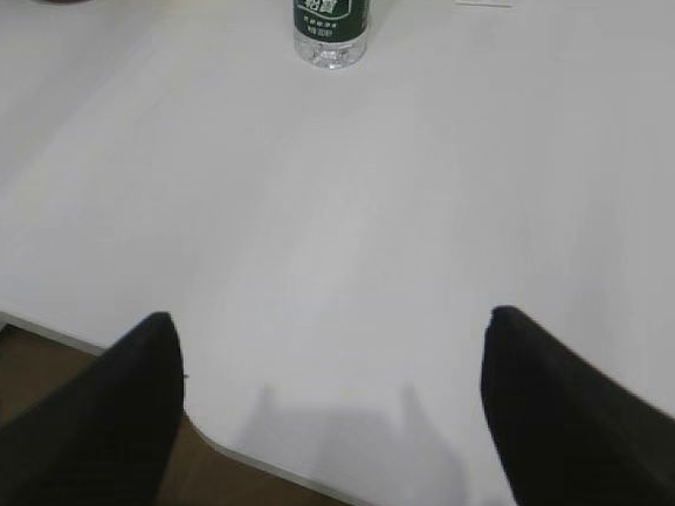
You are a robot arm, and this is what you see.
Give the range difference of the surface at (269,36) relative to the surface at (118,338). 14.1 cm
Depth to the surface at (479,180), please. 36.6 cm
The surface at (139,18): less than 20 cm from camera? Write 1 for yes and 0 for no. 0
